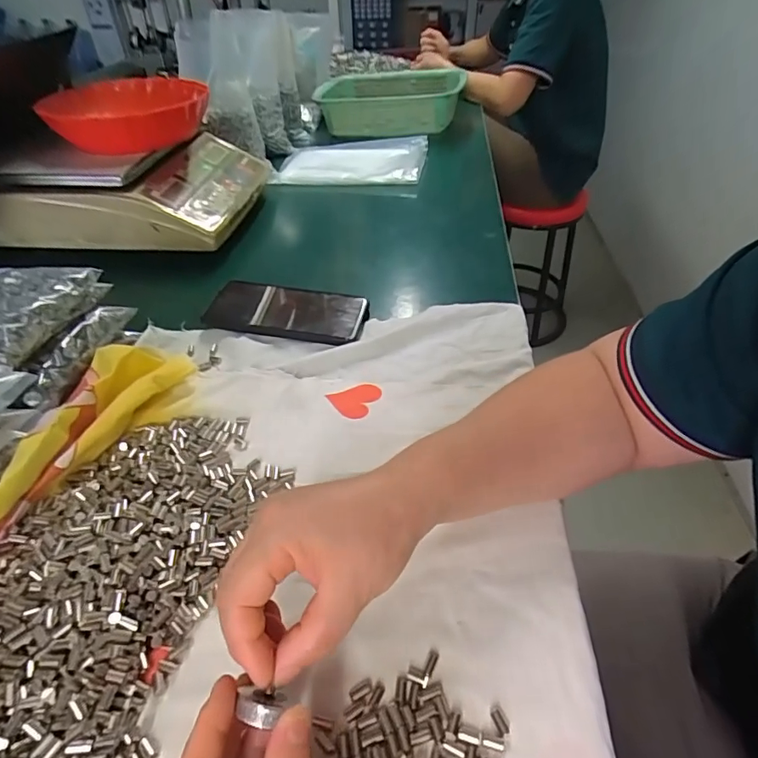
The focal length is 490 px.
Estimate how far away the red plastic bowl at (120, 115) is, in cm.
65.8
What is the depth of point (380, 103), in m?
0.97
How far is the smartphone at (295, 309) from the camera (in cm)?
51.0
